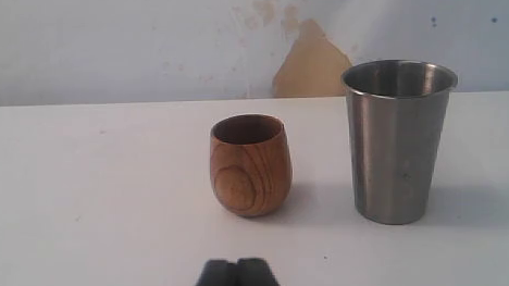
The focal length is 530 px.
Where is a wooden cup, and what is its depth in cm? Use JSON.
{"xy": [250, 165], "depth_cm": 44.3}
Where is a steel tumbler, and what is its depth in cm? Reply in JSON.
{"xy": [399, 140], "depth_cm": 40.7}
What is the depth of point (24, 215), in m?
0.519
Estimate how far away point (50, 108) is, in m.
0.777
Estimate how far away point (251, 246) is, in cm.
45.0
